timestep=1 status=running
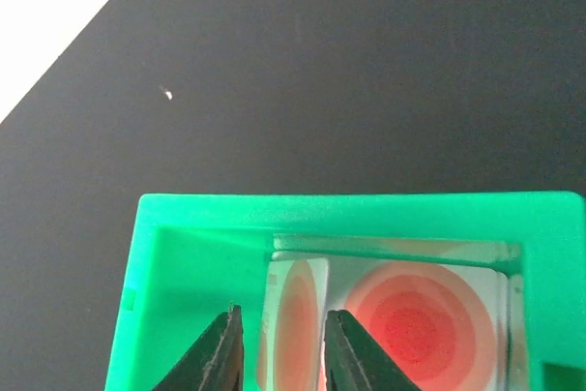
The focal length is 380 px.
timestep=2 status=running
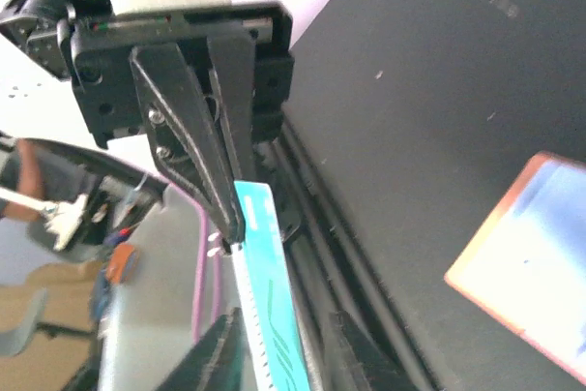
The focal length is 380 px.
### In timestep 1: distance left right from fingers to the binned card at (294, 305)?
Something like 0.005 m to the right.

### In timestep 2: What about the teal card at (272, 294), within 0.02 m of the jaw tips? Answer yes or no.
No.

